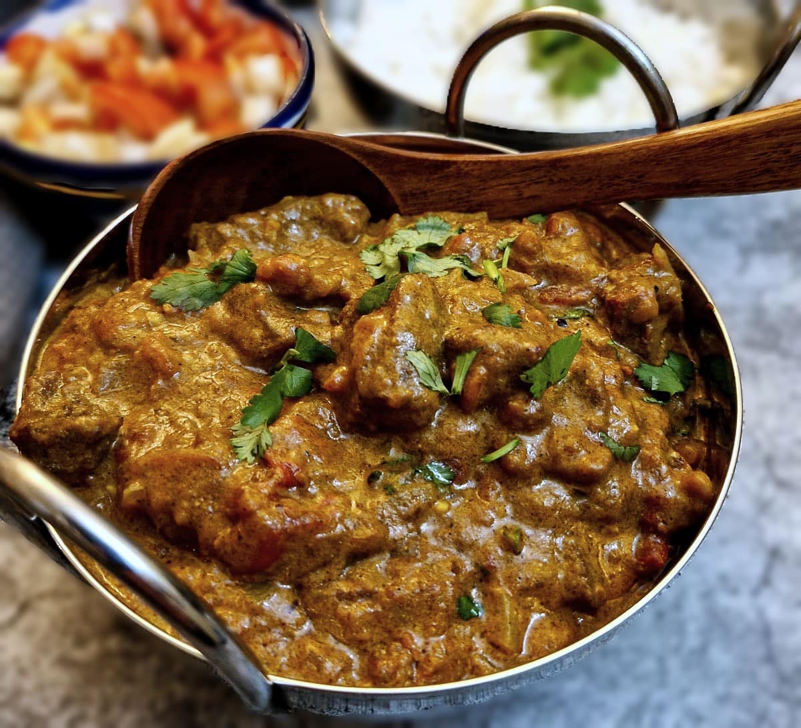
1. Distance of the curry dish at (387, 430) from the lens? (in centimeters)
The camera is 24.8 cm from the curry dish at (387, 430).
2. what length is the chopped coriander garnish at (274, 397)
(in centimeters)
3.1 cm or so.
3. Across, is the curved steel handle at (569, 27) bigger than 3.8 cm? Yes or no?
yes
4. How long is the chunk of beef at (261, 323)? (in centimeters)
Around 2.9 cm, longest side.
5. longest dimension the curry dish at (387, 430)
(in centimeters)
I'd guess 14.9 cm.
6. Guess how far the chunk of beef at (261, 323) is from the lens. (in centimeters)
It's 26.1 cm away.
